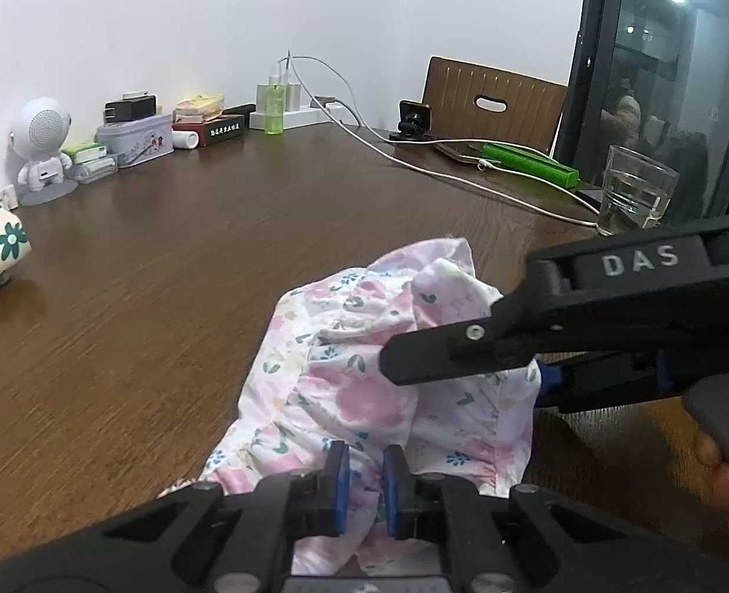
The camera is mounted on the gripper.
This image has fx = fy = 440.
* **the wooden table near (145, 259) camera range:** 30 centimetres
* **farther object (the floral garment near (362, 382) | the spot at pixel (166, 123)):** the spot at pixel (166, 123)
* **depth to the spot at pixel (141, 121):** 53 centimetres
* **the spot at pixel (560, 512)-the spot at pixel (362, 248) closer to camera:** the spot at pixel (560, 512)
